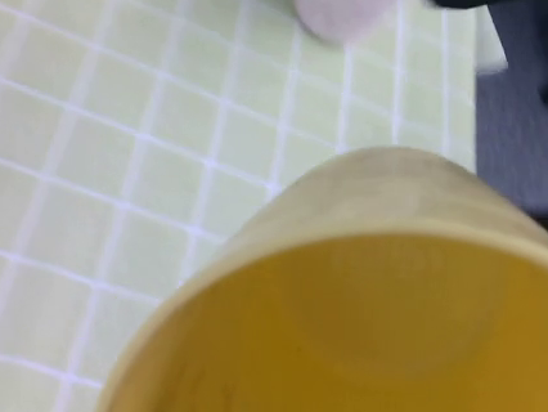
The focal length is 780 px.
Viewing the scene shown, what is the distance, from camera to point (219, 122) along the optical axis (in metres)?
0.44

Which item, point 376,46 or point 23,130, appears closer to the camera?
point 23,130

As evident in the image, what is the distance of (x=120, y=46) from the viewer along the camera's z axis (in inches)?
17.53

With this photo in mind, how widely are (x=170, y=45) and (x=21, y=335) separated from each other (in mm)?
202

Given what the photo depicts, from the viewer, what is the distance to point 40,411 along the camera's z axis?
316mm

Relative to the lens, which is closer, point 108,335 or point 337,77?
point 108,335

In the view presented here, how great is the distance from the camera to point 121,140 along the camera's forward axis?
0.41m

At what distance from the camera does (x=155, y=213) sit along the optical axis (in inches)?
15.46

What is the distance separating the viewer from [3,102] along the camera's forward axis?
0.39m

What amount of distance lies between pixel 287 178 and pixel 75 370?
6.48 inches

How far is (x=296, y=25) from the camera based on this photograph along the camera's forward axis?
520mm

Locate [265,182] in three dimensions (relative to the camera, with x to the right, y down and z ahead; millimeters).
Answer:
(-5, -13, 433)

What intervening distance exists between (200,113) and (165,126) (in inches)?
0.97

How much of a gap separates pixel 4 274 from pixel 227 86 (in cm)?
17.8

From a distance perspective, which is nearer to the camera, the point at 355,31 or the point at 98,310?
the point at 98,310

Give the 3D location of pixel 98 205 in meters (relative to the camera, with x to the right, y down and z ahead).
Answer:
(-0.084, 0.000, 0.382)

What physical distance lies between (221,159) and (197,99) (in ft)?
0.14

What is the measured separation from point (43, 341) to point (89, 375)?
0.077 ft

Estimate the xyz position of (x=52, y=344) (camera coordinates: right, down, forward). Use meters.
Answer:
(-0.092, 0.057, 0.334)

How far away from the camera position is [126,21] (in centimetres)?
45.8

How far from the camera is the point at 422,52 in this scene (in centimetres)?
56.2
